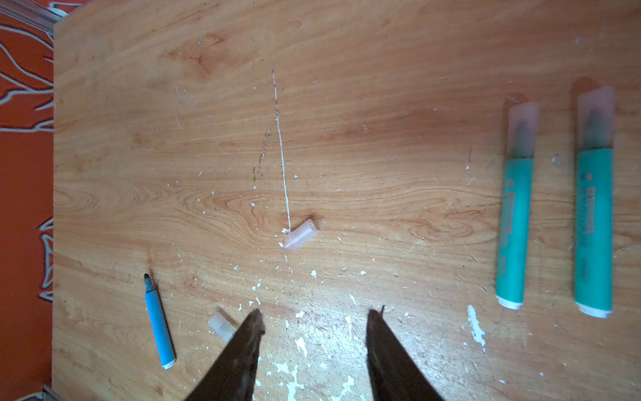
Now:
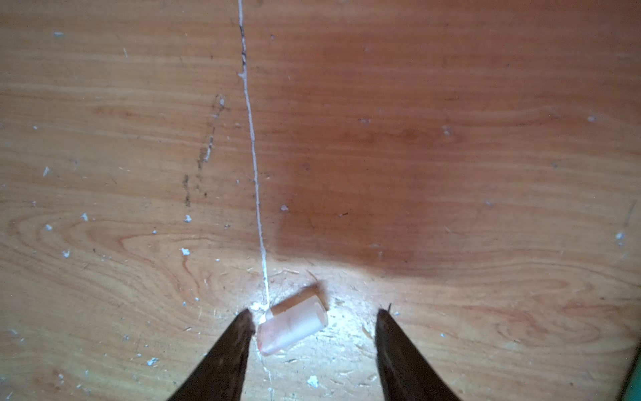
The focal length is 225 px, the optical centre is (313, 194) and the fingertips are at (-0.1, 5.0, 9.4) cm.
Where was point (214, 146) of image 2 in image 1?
[265, 152]
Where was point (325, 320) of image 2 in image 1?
[317, 234]
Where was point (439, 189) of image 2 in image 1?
[366, 156]
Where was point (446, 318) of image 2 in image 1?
[380, 228]
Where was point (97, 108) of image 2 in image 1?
[221, 143]
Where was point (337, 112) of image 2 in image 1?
[315, 128]
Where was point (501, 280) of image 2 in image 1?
[407, 201]
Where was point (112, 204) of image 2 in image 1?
[224, 185]
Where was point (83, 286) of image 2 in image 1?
[209, 228]
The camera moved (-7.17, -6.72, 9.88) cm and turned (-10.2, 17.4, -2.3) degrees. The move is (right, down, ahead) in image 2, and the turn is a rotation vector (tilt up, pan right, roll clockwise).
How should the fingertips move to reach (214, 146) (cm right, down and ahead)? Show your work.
In image 1: (265, 152)
Lens distortion: small
With the camera's turn undone = (265, 152) rotated by (10.2, -17.4, 2.3) degrees = (184, 96)
Shift in y = 96 - 146 = -50 px
Pixels from centre = 96 - 194 = -98 px
Depth = (focal length * move down - pixels from centre * move ahead) / shift = (225 * (-6.72) - (-98) * 9.88) / (-50) = (-1512 - (-968.24)) / (-50) = -543.76 / (-50) = 10.9 cm
Right of the camera: about -4.7 cm
Down from the camera: about -2.1 cm
From the fingertips = (right, down, depth) - fingertips = (-4.7, -2.1, 10.9) - (-0.1, 5.0, 9.4) = (-4.6, -7.1, 1.5) cm
If I closed now, would that point be between the fingertips? no
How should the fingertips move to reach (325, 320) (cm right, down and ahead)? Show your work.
In image 1: (317, 234)
Lens distortion: small
With the camera's turn undone = (317, 234) rotated by (10.2, -17.4, 2.3) degrees = (246, 193)
Shift in y = 193 - 320 = -127 px
Pixels from centre = 193 - 194 = -1 px
Depth = (focal length * move down - pixels from centre * move ahead) / shift = (225 * (-6.72) - (-1) * 9.88) / (-127) = (-1512 - (-9.88)) / (-127) = -1502.12 / (-127) = 11.8 cm
Right of the camera: about 0.7 cm
Down from the camera: about 6.2 cm
From the fingertips = (right, down, depth) - fingertips = (0.7, 6.2, 11.8) - (-0.1, 5.0, 9.4) = (0.8, 1.2, 2.4) cm
If I closed now, would that point be between the fingertips? no
